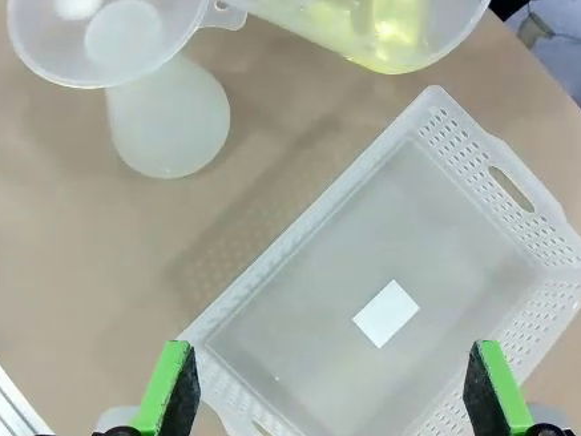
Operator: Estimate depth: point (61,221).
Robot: 39.7 centimetres
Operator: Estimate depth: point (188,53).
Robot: 42.5 centimetres
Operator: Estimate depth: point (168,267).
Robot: 39.7 centimetres
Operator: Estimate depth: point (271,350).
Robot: 39.2 centimetres
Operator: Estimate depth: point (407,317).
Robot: 40.3 centimetres
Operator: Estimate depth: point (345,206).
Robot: 41.3 centimetres
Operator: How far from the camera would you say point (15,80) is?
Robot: 41.3 centimetres
